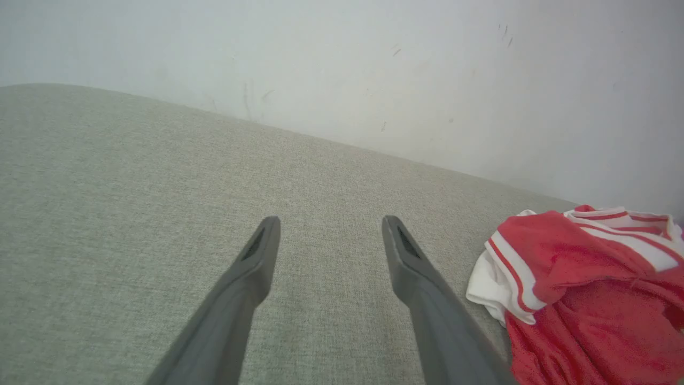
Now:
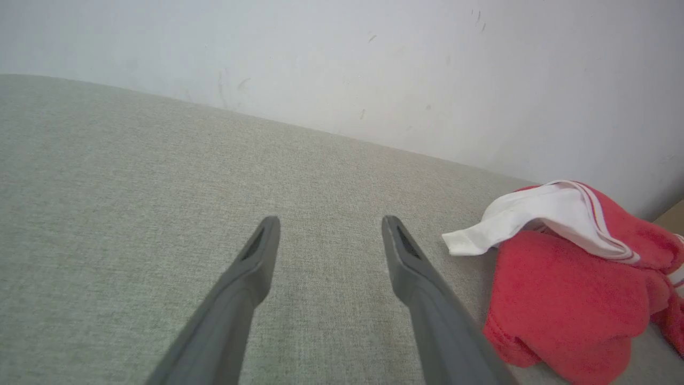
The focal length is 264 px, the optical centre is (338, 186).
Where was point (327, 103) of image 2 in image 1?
[348, 115]
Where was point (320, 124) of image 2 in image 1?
[341, 136]
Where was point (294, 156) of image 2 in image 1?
[320, 171]
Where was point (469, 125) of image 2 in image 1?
[492, 139]
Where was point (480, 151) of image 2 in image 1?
[502, 165]
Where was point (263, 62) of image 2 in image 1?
[287, 75]
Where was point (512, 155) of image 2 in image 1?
[535, 170]
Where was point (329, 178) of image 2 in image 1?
[356, 195]
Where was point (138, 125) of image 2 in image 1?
[170, 138]
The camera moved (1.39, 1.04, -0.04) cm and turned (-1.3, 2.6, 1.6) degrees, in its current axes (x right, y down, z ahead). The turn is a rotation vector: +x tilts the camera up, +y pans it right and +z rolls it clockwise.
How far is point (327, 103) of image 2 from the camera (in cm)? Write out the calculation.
Same point in image 1: (348, 115)
Lens distortion: small
With the camera's turn undone = (348, 115) rotated by (1.3, -2.6, -1.6) degrees = (334, 108)
Parallax in x = 334 − 327 = 7 px, too small to triangulate
Depth by eye ≈ 49.8 cm
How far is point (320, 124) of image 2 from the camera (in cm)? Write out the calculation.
Same point in image 1: (341, 136)
Lens distortion: small
With the camera's turn undone = (341, 136) rotated by (1.3, -2.6, -1.6) degrees = (328, 130)
Parallax in x = 328 − 320 = 8 px, too small to triangulate
Depth by eye ≈ 52.4 cm
